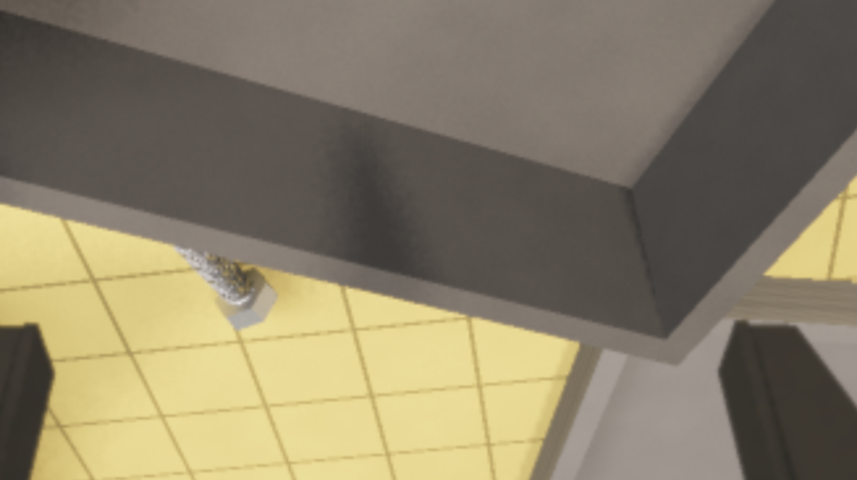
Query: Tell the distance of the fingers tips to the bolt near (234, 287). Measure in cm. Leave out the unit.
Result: 16.1
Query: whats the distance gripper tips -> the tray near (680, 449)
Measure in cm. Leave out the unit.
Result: 24.1
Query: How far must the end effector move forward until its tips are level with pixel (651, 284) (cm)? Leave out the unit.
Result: 8.5
